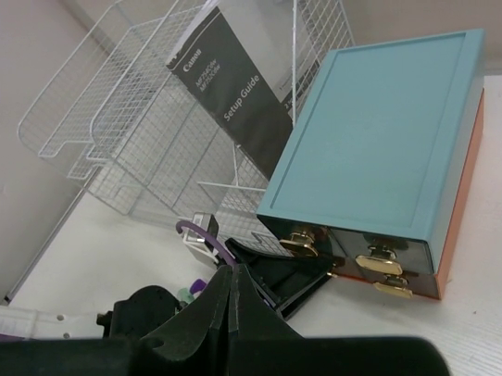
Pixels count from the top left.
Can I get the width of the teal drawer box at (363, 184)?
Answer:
Approximately 16.7 cm
